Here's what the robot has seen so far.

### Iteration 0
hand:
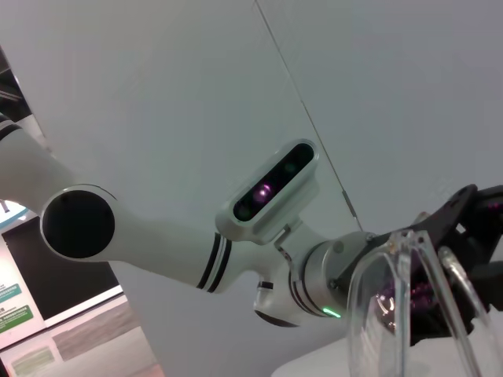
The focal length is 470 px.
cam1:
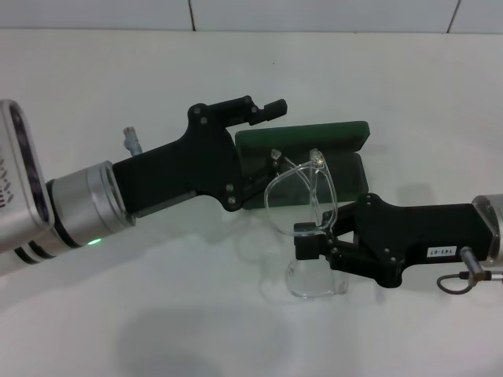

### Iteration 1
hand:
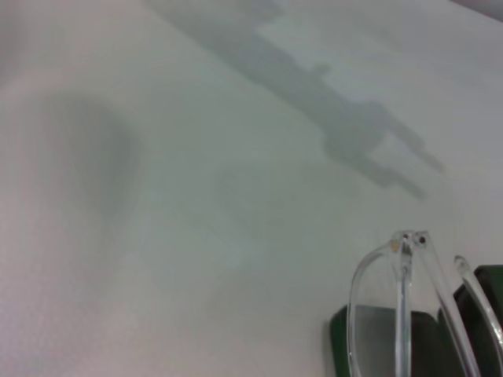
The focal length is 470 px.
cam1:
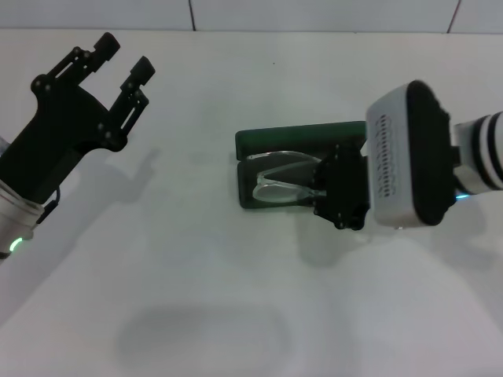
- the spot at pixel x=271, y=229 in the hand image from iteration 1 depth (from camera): 11.5 inches
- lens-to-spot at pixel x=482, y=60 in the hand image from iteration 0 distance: 27.6 inches
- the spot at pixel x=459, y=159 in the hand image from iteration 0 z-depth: 28.1 inches
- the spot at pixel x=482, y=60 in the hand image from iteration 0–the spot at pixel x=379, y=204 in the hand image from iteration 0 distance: 10.0 inches
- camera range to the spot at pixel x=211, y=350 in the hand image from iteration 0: 30.0 inches
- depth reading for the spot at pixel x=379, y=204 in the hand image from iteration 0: 28.6 inches
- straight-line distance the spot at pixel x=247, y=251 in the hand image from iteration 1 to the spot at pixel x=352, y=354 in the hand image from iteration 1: 3.1 inches
